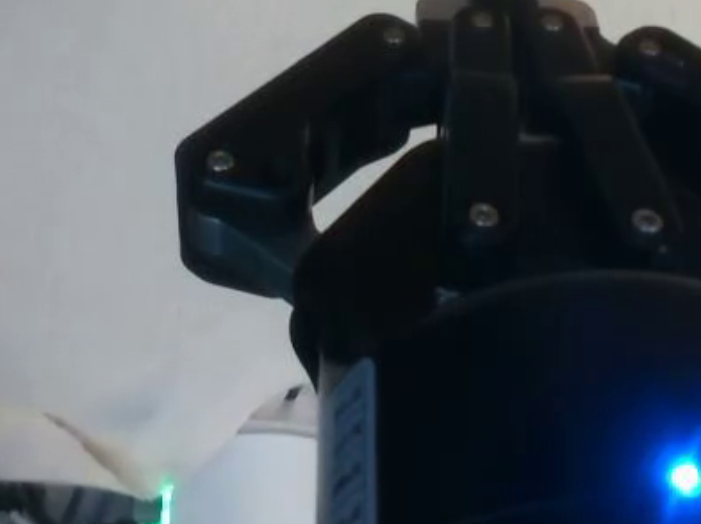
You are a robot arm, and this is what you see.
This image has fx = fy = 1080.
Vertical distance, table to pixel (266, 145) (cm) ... 28
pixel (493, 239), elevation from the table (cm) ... 31
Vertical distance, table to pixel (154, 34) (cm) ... 0
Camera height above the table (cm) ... 39
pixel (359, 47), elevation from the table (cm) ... 26
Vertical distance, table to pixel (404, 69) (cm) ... 26
